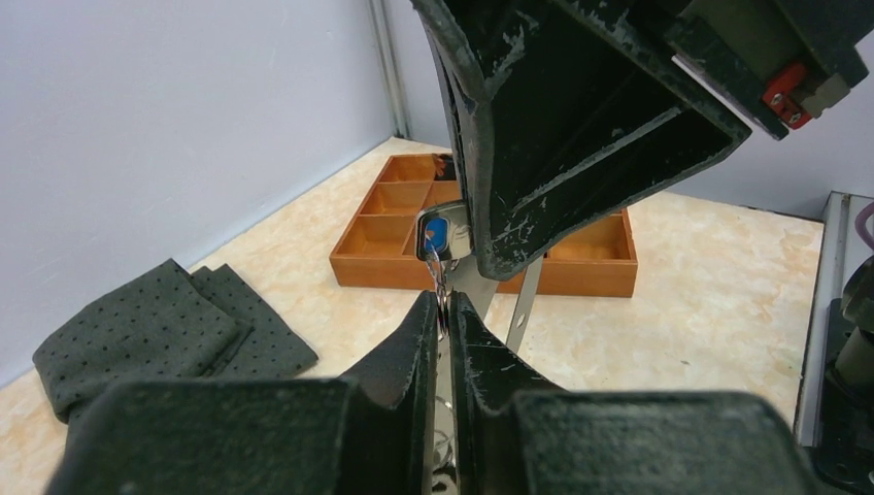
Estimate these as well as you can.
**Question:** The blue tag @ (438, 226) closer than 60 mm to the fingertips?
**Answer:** yes

